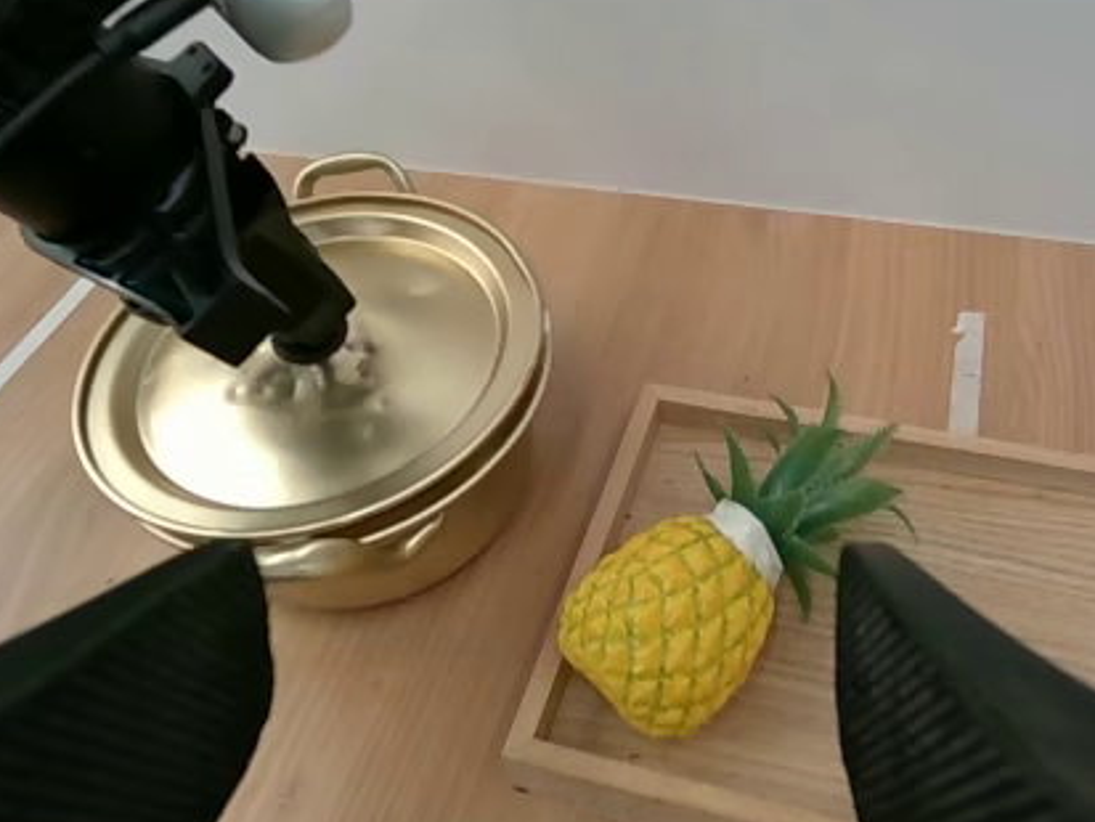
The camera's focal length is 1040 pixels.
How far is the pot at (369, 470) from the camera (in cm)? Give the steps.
Real size ≈ 16.2 cm
Edges: (164, 539), (520, 259)
Size in the image = sqrt((520 - 164)^2 + (539 - 259)^2) = 453 px
Depth = focal length * real size / size in the image = 1040 * 16.2 / 453 = 37.2 cm
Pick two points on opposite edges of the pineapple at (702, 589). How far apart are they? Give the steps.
Real size ≈ 11.6 cm
Edges: (602, 691), (849, 440)
Size in the image = sqrt((849 - 602)^2 + (691 - 440)^2) = 352 px
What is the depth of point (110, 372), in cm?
38.8
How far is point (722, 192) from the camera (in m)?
0.544
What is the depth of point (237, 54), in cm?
56.4
